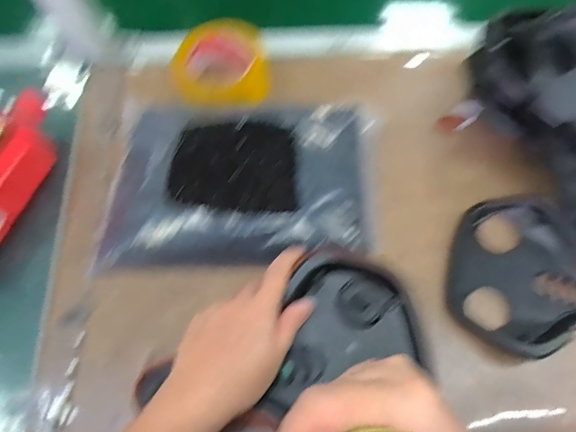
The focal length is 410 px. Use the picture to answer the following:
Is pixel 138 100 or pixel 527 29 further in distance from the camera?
pixel 138 100

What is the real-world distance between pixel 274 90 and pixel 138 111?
175 mm

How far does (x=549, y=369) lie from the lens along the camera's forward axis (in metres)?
0.40

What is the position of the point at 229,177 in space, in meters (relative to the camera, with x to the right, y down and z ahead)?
(-0.063, -0.042, 0.457)

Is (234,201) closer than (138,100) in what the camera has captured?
Yes

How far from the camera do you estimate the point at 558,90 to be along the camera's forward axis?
40.7 centimetres

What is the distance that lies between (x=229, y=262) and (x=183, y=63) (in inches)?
10.51

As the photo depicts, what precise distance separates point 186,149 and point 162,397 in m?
0.26

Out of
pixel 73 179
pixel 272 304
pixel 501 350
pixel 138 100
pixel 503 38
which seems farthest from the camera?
pixel 138 100

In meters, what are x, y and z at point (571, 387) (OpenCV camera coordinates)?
(0.283, 0.171, 0.389)

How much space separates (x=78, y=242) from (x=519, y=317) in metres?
0.47

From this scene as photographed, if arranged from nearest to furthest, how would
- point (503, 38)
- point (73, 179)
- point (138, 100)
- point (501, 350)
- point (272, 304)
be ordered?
1. point (272, 304)
2. point (501, 350)
3. point (503, 38)
4. point (73, 179)
5. point (138, 100)

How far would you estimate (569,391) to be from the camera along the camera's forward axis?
387 mm

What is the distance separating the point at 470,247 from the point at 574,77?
208 millimetres

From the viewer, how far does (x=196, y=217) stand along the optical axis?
43.7 cm

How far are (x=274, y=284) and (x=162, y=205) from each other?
163 millimetres

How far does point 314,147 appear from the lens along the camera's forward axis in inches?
18.14

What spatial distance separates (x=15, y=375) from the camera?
0.41 m

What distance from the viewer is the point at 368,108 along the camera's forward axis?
20.18 inches

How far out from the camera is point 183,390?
0.32 m

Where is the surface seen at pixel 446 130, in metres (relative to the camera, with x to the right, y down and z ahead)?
(0.204, -0.110, 0.515)

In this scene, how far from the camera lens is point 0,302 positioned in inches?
17.03

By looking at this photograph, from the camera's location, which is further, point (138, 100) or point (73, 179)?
point (138, 100)
